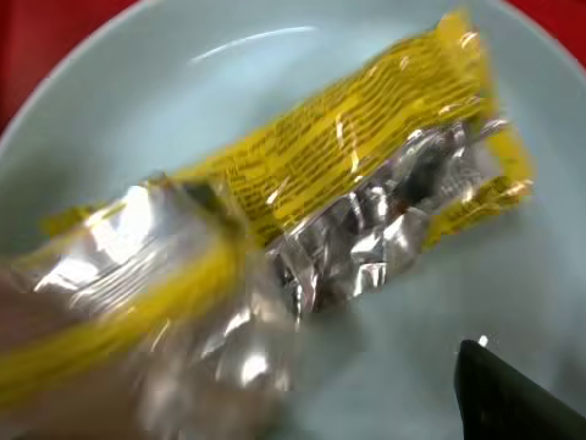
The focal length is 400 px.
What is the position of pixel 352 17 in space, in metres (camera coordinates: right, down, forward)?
(0.017, -0.058, 0.112)

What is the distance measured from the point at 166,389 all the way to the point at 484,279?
9.7 cm

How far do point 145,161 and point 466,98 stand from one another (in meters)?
0.09

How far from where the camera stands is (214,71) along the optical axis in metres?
0.11

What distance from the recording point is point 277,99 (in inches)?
4.46

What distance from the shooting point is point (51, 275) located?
0.284ft

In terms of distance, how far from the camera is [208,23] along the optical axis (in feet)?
0.34

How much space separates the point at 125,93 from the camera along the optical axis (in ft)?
0.34

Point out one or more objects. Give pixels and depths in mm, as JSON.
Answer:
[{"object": "pale blue plate", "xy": [568, 220], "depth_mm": 122}]

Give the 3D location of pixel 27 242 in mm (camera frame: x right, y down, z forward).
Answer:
(-63, 5, 98)

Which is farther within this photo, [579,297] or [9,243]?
[579,297]

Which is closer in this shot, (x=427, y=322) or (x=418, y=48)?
(x=418, y=48)

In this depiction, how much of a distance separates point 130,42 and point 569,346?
6.15 inches

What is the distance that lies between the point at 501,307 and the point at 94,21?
0.15m

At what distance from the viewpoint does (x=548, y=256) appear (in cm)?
12.4

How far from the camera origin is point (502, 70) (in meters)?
0.12

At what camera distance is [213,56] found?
10.7cm
